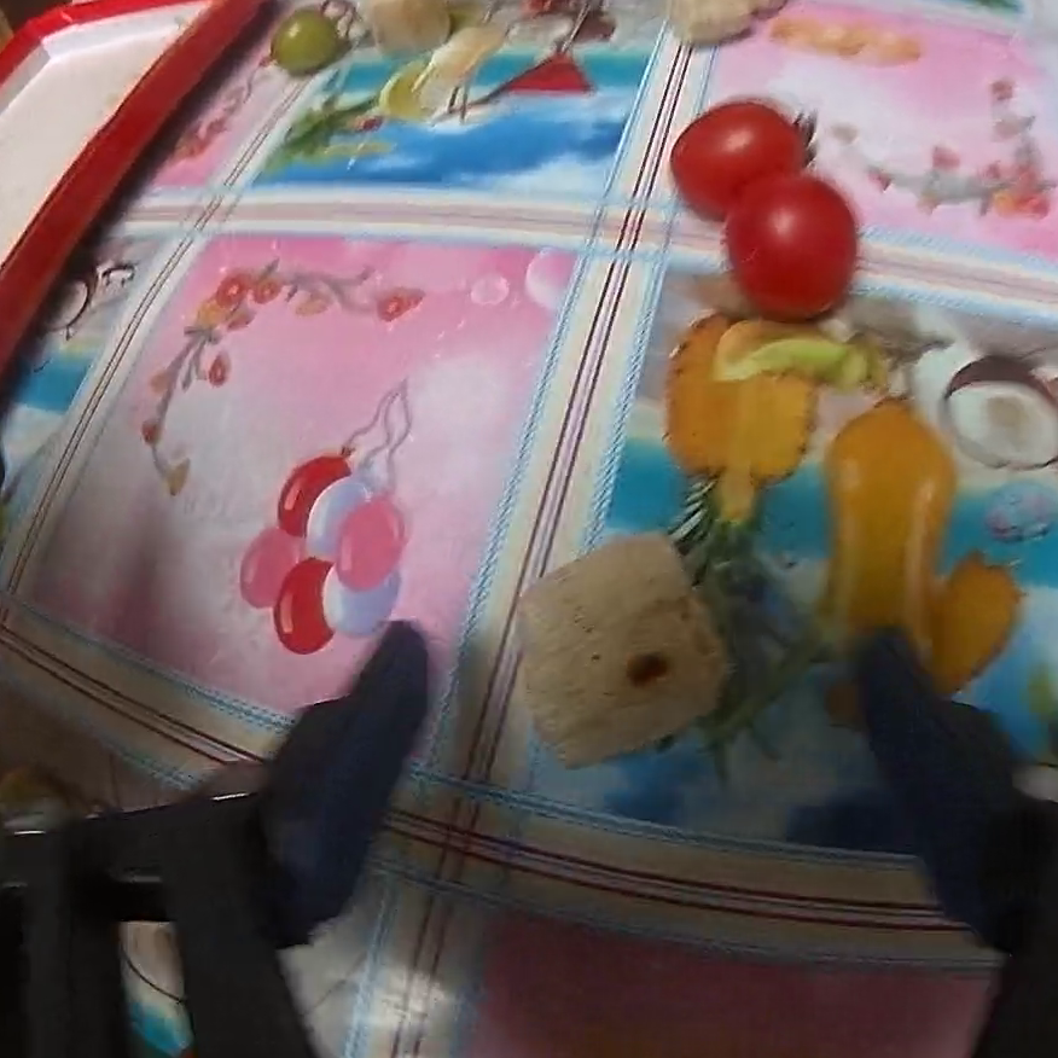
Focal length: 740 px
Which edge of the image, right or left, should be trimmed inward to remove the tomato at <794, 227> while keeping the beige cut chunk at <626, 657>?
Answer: Right.
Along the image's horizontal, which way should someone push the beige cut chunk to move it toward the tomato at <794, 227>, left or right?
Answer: Right.
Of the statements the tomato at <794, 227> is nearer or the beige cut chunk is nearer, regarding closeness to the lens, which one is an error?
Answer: The tomato is nearer.
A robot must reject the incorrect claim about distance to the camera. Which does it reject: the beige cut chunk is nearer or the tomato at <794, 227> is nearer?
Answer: The tomato is nearer.
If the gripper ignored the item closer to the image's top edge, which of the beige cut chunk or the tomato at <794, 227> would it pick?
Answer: The beige cut chunk.
